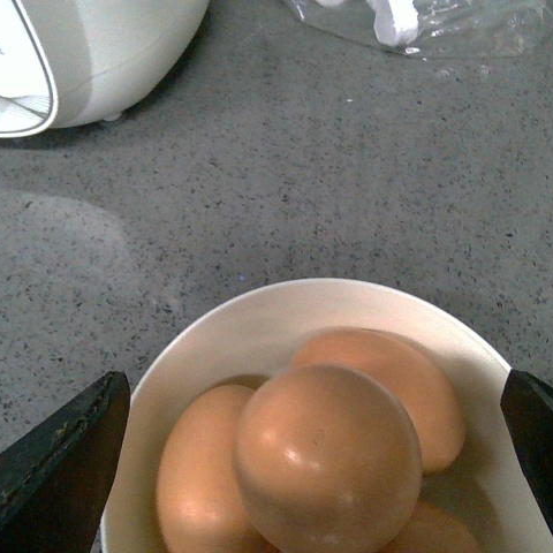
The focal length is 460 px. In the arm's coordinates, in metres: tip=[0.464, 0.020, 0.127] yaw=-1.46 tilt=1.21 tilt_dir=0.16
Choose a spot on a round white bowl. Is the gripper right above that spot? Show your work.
Round white bowl: pixel (248, 317)
Where the gripper would land: (306, 384)
Gap right in the image ≈ -0.020 m
Gap up in the image ≈ 0.039 m
Image right, in the arm's axes = (cos(yaw), sin(yaw)) = (cos(-1.46), sin(-1.46)) = (0.111, -0.994)
Image up, in the arm's axes = (-sin(yaw), cos(yaw)) = (0.994, 0.111)
Move = gap right * image right + gap up * image up = -0.020 * (0.111, -0.994) + 0.039 * (0.994, 0.111) = (0.037, 0.024) m
Goal = tip + move = (0.464, 0.020) + (0.037, 0.024) = (0.501, 0.044) m
Distance to move = sqrt(0.037^2 + 0.024^2) = 0.044 m
Lined up (within 0.02 m)? 0.044 >= 0.02, so no
